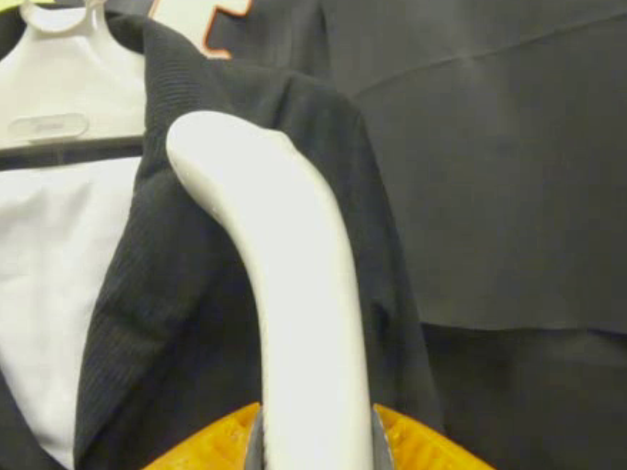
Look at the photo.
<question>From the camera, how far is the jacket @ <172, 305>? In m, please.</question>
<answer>Around 0.214 meters</answer>
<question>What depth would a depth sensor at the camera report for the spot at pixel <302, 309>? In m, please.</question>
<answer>Around 0.123 meters</answer>
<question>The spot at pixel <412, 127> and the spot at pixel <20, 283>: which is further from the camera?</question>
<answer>The spot at pixel <412, 127></answer>
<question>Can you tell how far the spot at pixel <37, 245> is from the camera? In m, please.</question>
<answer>Around 0.213 meters</answer>
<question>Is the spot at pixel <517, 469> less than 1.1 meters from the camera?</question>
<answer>Yes</answer>
